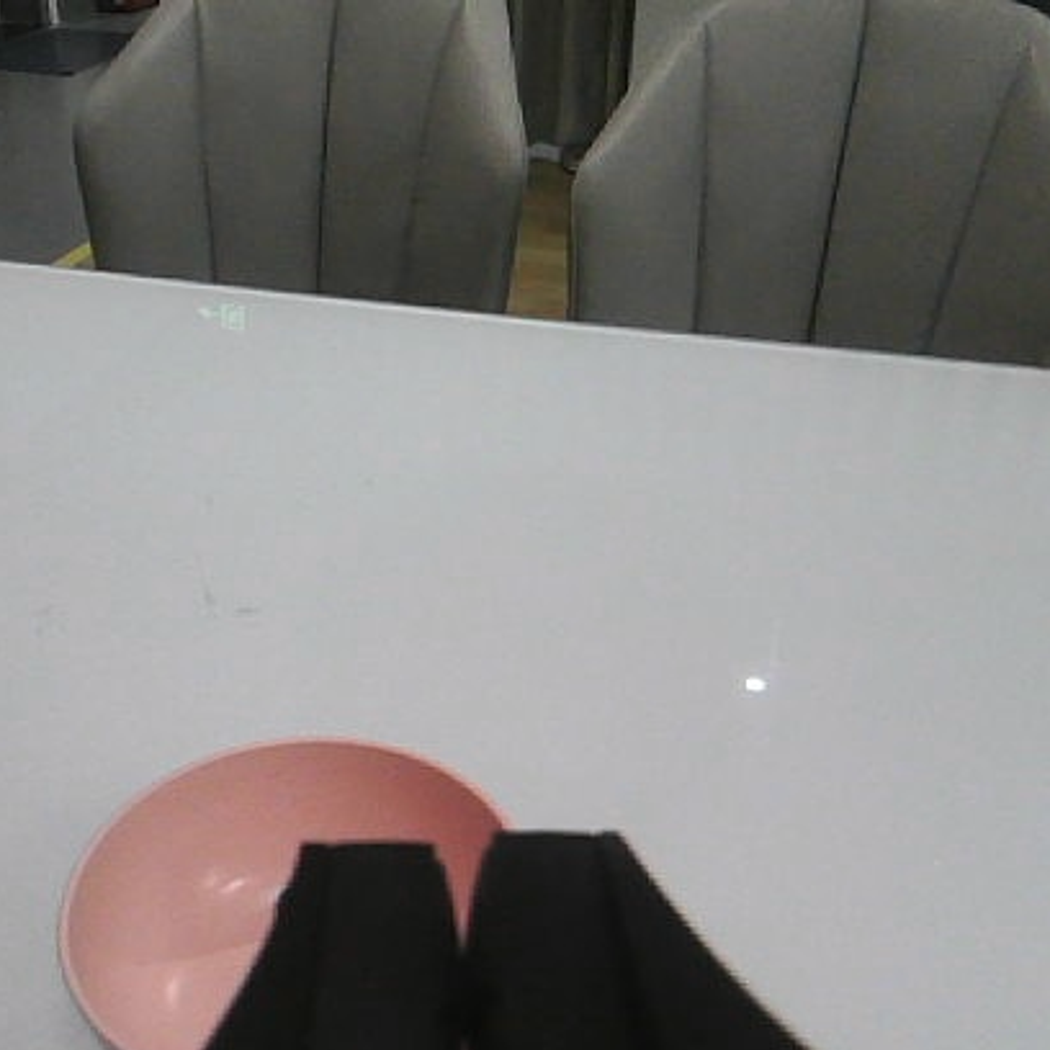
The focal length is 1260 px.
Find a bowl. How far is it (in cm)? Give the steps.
Location: (168, 907)
Edges: (70, 986), (449, 773)
Size in the image = √((449 − 70)² + (986 − 773)²) = 435 px
True size ≈ 13.0 cm
Depth = focal length × true size / size in the image = 1260 × 13.0 / 435 = 37.7 cm
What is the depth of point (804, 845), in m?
0.463
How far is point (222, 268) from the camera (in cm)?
129.4
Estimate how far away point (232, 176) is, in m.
1.269
